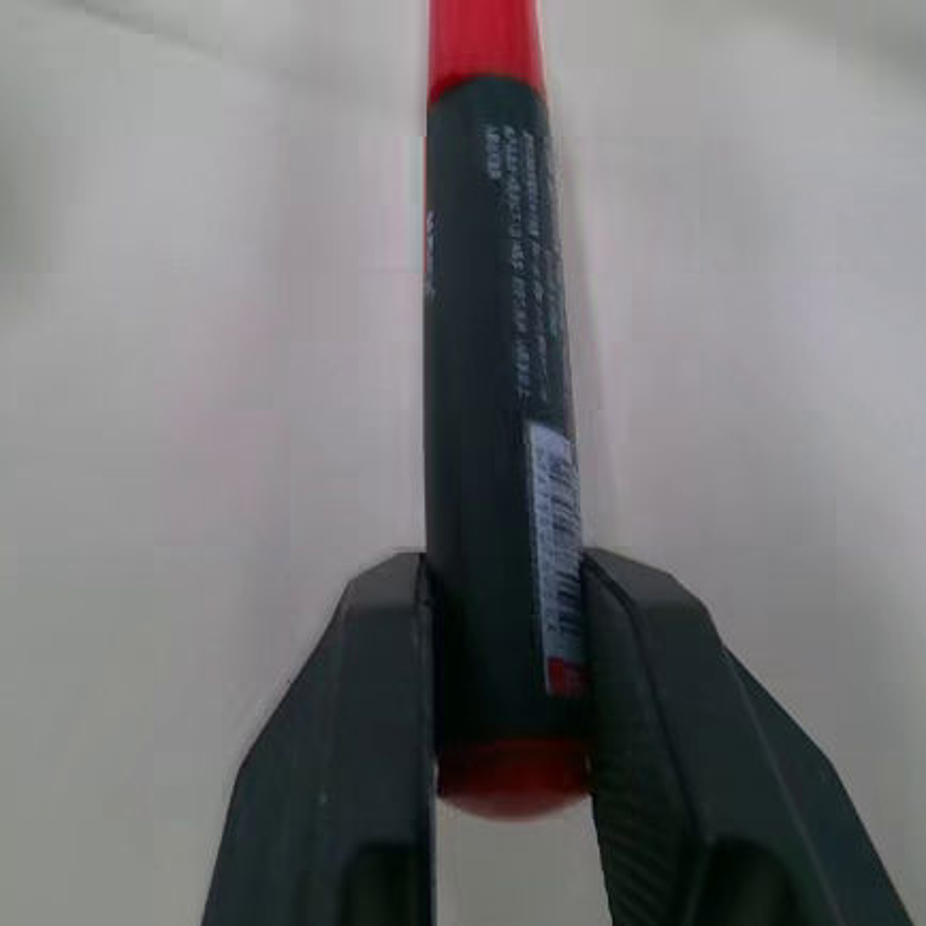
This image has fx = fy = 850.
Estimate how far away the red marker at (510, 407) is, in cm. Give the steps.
Physical size ≈ 1.6 cm
Endpoints: (426, 412), (571, 404)
Apparent size = √((571 - 426)² + (412 - 404)²) = 145 px
Distance from the camera = focal length · physical size / apparent size = 850 · 1.6 / 145 = 9.4 cm
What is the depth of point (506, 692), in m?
0.080
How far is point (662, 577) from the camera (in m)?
0.082
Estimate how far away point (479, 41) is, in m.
0.111
